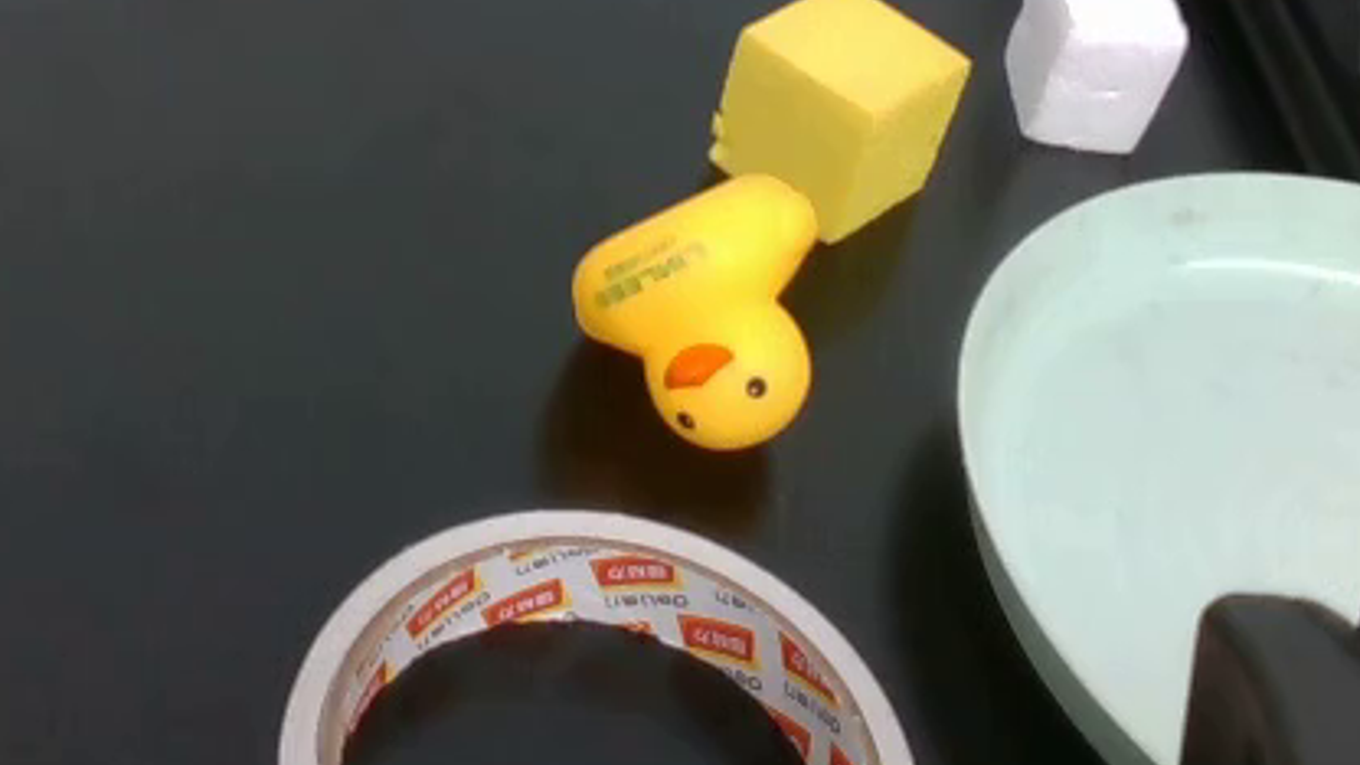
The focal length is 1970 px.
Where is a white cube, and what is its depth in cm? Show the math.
Position in the image: (1096, 47)
Edges: (1014, 30), (1176, 70)
Size in the image = sqrt((1176 - 1014)**2 + (70 - 30)**2) = 167 px
True size ~ 4.2 cm
Depth = focal length * true size / size in the image = 1970 * 4.2 / 167 = 49.5 cm
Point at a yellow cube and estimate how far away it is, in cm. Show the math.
Position in the image: (841, 89)
Edges: (738, 44), (929, 171)
Size in the image = sqrt((929 - 738)**2 + (171 - 44)**2) = 229 px
True size ~ 5.2 cm
Depth = focal length * true size / size in the image = 1970 * 5.2 / 229 = 44.7 cm
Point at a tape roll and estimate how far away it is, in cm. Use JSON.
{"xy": [514, 570], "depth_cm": 32.6}
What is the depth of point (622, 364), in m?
0.387
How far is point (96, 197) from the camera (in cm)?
40.1
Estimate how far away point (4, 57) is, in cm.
43.1
